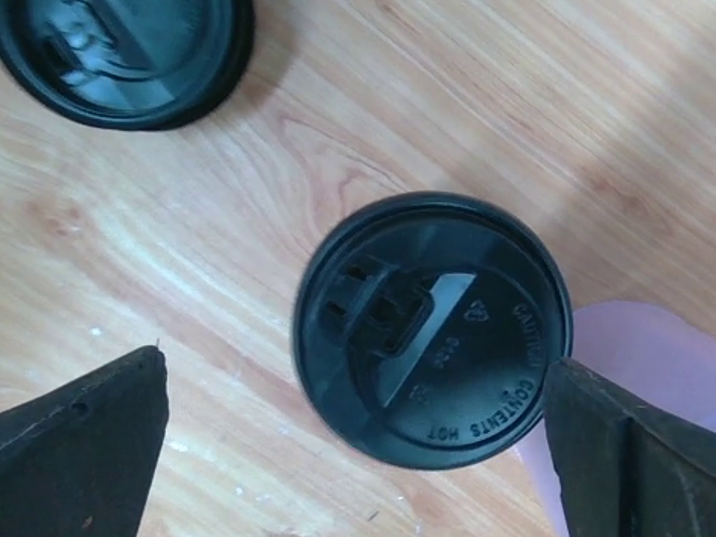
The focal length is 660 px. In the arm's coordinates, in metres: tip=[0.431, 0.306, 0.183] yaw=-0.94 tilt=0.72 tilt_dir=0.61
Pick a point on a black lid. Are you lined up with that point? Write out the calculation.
Black lid: pixel (432, 326)
Where the gripper would land if lowered vertically: (358, 322)
Gap right in the image ≈ 0.022 m
Gap up in the image ≈ -0.002 m
Image right, in the arm's axes = (cos(yaw), sin(yaw)) = (cos(-0.94), sin(-0.94)) = (0.590, -0.808)
Image up, in the arm's axes = (-sin(yaw), cos(yaw)) = (0.808, 0.590)
Move = gap right × image right + gap up × image up = 0.022 × (0.590, -0.808) + (-0.002) × (0.808, 0.590) = (0.011, -0.019) m
Goal = tip + move = (0.431, 0.306) + (0.011, -0.019) = (0.442, 0.287) m
Distance to move = √(0.011² + (-0.019)²) = 0.022 m
Lined up (within 0.02 m)? 0.022 ≥ 0.02, so no
